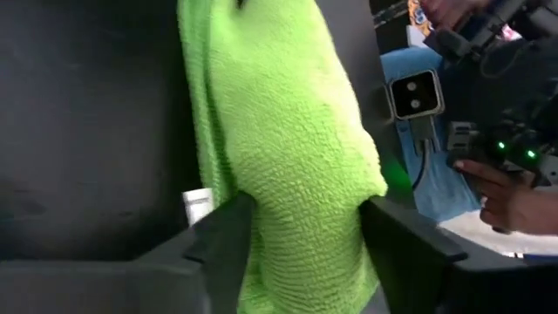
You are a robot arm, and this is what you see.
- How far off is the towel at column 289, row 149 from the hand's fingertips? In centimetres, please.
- About 2.8 cm straight-line.
